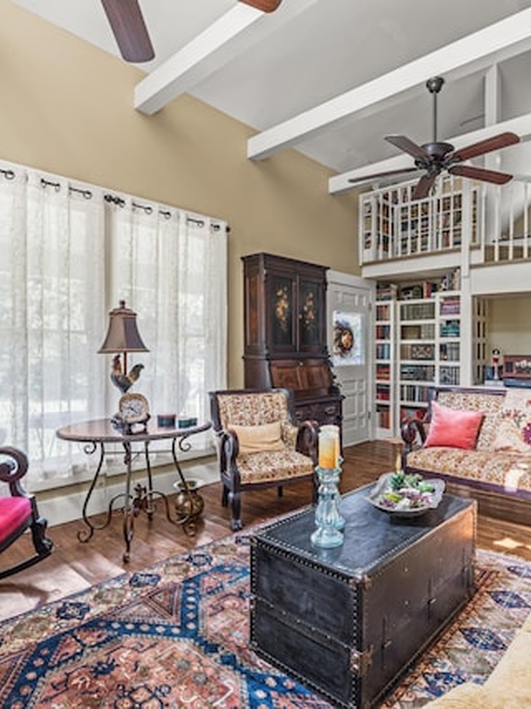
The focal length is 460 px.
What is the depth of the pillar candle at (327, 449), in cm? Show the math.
Opposite edges: (329, 424), (328, 469)
Actual size: about 17.5 cm
Size in pixels = sqrt((329 - 328)^2 + (469 - 424)^2) = 45 px
Depth = focal length * actual size / size in pixels = 460 * 17.5 / 45 = 178.9 cm
